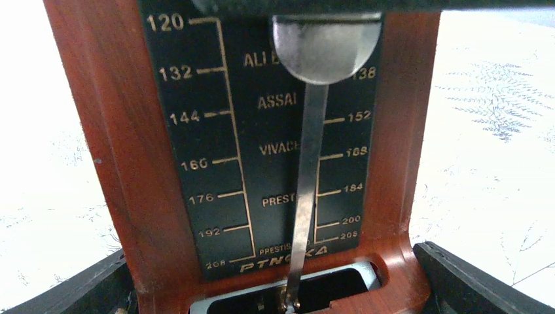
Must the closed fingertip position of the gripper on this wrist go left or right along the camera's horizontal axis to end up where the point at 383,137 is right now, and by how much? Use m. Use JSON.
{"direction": "right", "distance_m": 0.021}

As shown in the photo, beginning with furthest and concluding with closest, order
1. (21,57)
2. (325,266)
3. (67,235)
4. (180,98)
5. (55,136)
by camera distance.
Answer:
1. (21,57)
2. (55,136)
3. (67,235)
4. (325,266)
5. (180,98)

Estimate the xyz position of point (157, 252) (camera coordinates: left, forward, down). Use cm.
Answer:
(2.7, 6.2, 2.1)

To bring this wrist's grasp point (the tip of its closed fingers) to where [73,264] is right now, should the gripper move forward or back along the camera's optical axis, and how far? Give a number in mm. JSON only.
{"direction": "forward", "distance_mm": 57}

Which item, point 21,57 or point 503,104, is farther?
point 21,57

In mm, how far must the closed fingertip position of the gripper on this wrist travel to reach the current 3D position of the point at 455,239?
120

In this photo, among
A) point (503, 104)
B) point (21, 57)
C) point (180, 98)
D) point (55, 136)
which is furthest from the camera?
point (21, 57)

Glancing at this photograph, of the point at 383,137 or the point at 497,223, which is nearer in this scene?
the point at 383,137

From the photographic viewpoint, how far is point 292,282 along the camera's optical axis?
0.235 ft

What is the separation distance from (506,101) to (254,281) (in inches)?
11.86

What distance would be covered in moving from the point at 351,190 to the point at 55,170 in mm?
227

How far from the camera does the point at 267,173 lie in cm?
5.9

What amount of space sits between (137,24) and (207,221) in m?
0.04

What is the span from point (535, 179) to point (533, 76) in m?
0.17

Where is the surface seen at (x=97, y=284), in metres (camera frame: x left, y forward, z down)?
(0.040, 0.061, 0.028)

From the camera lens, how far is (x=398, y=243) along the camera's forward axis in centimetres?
7.7

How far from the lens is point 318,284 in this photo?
0.07m

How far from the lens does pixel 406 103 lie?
0.06 metres

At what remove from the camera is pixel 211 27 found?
46 mm

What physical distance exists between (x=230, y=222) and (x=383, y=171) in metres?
0.04

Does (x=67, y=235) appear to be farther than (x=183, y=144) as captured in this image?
Yes

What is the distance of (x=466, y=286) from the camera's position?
6.0 cm

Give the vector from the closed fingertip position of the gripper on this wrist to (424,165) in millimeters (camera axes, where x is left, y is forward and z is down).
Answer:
(-103, 108, -28)

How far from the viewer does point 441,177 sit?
0.20m

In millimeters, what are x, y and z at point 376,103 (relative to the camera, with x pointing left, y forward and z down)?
(-20, 59, -11)

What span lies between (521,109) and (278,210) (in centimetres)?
29.4

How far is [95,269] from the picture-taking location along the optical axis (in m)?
0.07
